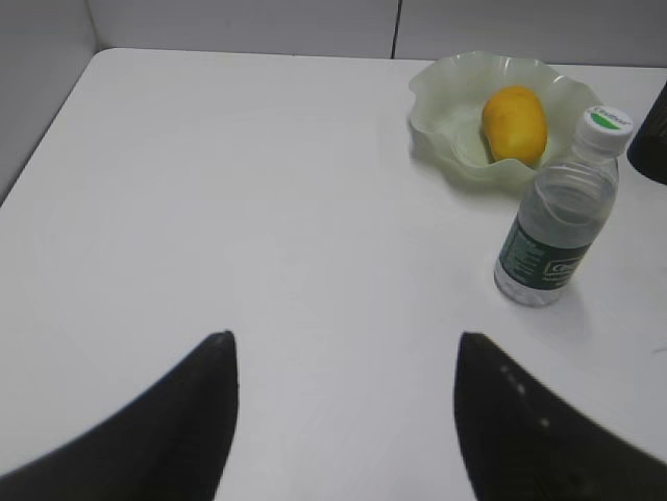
Prompt: How far is the bottle cap at (602, 125) from my fingertips, in cm? Just the number.
Response: 27.6

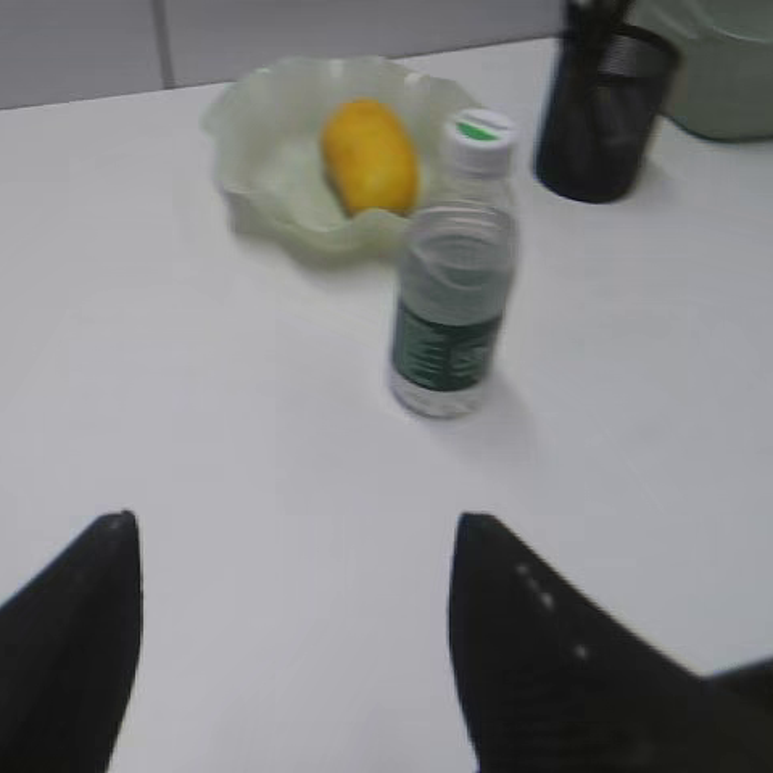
Prompt: How far is the bottle cap at (480, 137) from my fingertips, in cm? Just the number.
Response: 26.4

